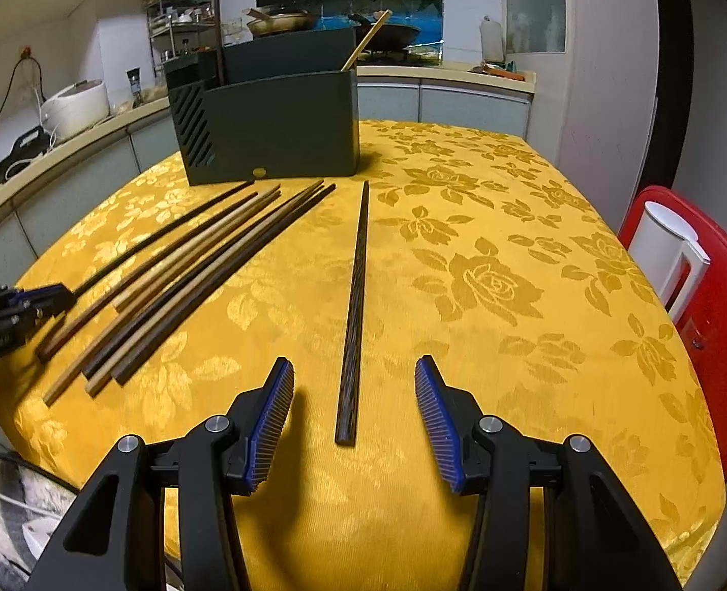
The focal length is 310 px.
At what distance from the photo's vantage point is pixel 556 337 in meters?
0.152

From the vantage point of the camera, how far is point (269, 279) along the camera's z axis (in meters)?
0.192

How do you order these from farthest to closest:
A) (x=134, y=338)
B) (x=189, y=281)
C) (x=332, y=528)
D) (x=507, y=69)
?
(x=507, y=69)
(x=189, y=281)
(x=134, y=338)
(x=332, y=528)

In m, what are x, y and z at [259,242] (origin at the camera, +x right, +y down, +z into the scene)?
(-0.078, -0.040, 0.224)

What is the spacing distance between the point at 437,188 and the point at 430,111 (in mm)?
813

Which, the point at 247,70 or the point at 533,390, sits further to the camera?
the point at 247,70

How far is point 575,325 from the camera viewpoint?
0.158 meters

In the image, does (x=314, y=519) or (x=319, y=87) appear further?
(x=319, y=87)

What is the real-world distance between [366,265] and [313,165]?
169 millimetres

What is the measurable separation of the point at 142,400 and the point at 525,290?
0.230m

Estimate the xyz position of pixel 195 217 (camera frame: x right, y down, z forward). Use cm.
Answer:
(-16.1, -7.4, 26.5)

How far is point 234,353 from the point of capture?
14.9cm

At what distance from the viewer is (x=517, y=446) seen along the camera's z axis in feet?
0.223

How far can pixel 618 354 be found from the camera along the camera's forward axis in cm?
13.9

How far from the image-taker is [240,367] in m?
0.143

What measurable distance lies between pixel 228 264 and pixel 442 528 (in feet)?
0.650

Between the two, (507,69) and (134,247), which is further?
(507,69)

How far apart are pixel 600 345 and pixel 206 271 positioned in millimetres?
256

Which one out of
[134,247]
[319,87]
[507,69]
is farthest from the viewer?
[507,69]

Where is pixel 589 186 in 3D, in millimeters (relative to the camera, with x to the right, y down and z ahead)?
(659, -309, 692)

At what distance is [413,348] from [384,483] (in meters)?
0.068

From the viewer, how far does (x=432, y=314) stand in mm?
168

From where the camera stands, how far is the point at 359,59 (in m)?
1.045
